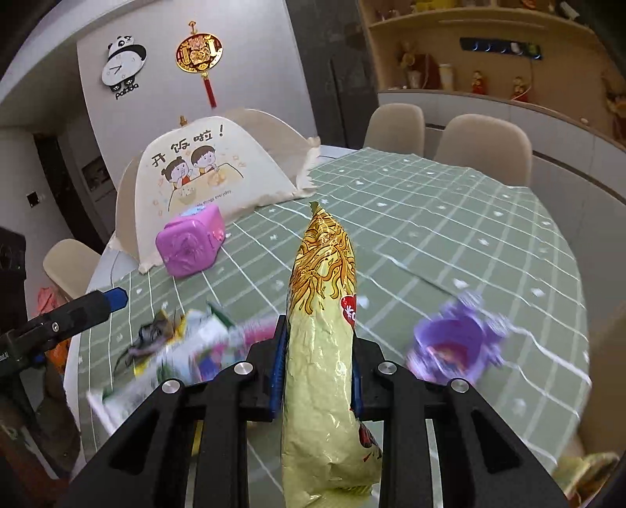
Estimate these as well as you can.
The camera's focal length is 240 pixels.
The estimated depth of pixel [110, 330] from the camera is 28.1 centimeters.
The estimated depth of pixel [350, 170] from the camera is 56.0 centimeters.
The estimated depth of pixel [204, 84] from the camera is 134.7 centimeters.
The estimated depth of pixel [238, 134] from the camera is 44.7 centimeters.
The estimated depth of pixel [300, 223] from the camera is 39.3 centimeters.
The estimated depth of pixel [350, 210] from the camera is 40.1 centimeters.
